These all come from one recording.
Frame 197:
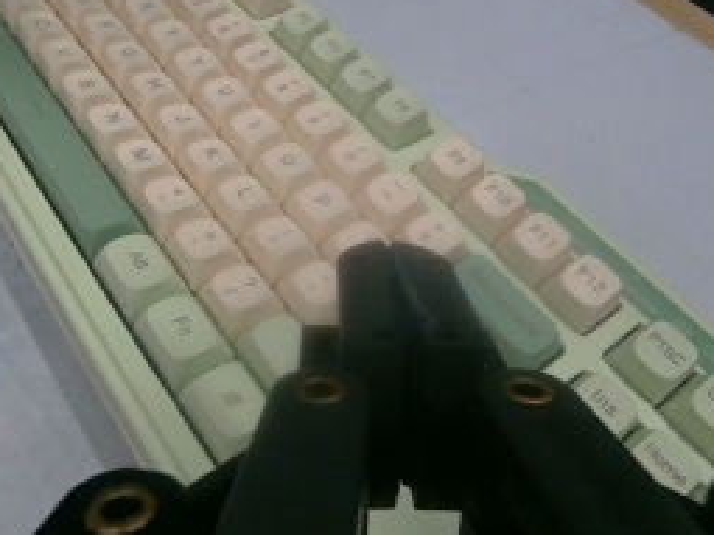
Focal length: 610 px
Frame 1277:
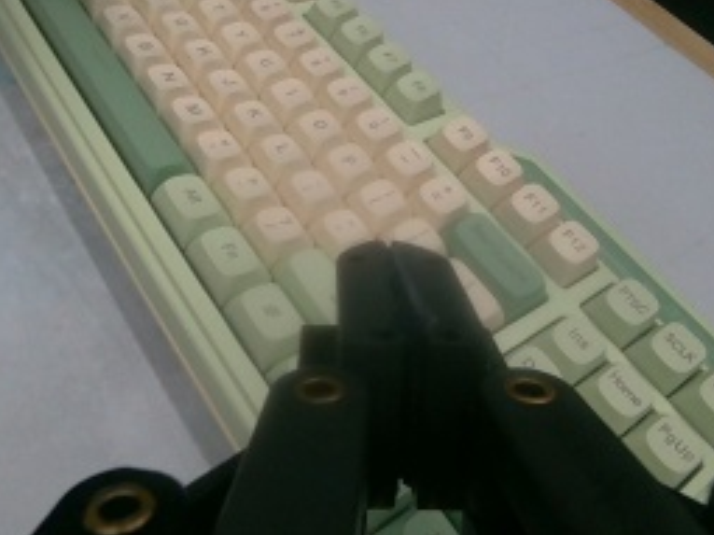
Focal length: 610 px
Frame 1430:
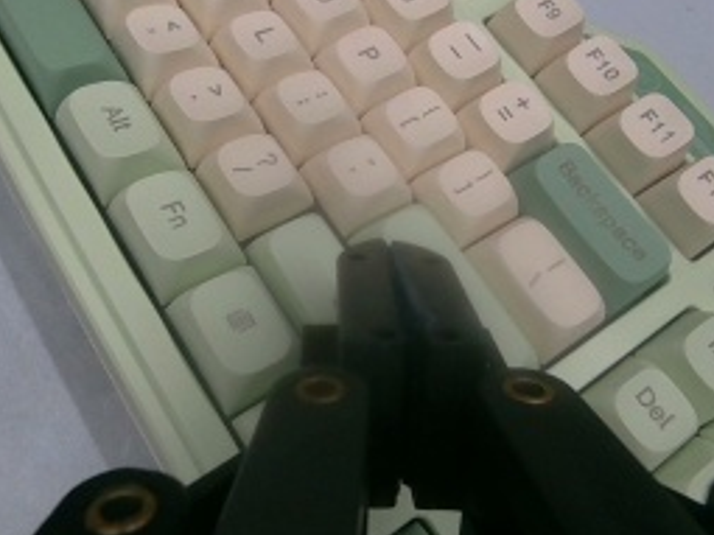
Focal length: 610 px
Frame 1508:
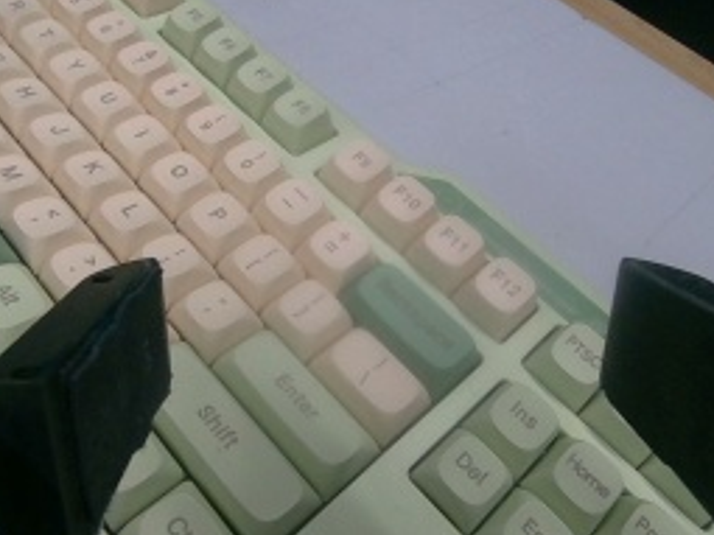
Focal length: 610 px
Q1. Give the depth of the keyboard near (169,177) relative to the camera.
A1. About 172 millimeters.

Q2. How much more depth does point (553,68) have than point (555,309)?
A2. About 158 millimeters.

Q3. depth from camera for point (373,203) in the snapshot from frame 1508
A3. About 180 millimeters.

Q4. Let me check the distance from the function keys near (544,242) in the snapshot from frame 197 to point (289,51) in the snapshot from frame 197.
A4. About 120 millimeters.

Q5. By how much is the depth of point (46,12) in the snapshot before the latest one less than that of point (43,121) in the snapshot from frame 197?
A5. 62 millimeters.

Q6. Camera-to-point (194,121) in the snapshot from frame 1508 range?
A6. About 184 millimeters.

